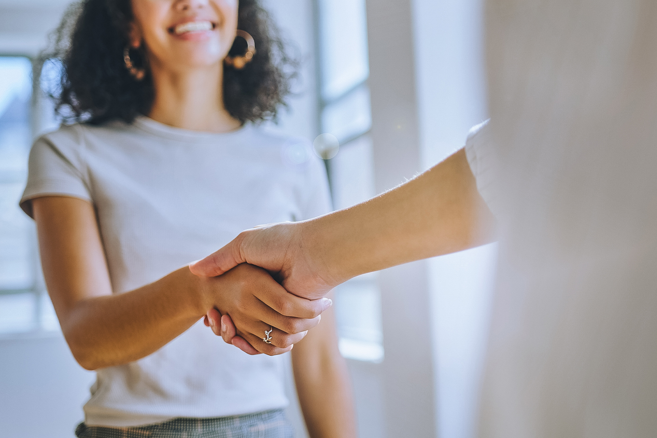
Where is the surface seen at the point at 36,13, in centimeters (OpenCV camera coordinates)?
(-108, -76, 200)

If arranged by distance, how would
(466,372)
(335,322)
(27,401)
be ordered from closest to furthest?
1. (466,372)
2. (335,322)
3. (27,401)

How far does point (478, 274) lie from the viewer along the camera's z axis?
391mm

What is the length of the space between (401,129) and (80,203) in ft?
1.23

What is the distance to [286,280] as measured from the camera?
15.0 inches

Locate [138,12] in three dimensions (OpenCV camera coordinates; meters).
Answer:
(-0.19, -0.20, 0.53)

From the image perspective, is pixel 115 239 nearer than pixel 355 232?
No

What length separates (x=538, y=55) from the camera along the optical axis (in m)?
0.22

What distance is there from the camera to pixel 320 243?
0.35 metres

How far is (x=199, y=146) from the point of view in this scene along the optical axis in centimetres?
54

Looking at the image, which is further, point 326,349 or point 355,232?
point 326,349

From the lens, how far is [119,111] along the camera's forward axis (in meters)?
0.56

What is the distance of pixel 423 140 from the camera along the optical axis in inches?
23.7

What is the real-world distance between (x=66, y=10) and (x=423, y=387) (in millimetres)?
604

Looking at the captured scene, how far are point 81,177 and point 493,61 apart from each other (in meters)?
0.37

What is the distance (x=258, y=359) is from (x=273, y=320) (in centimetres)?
14

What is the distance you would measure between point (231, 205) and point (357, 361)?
80cm

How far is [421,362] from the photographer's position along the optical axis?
27.3 inches

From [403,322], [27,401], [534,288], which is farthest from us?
[27,401]

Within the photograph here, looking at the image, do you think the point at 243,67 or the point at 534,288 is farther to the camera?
the point at 243,67

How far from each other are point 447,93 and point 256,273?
341mm

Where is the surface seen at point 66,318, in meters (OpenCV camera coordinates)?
(-0.21, 0.08, 0.43)

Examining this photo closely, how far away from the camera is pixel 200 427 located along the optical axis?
457 millimetres
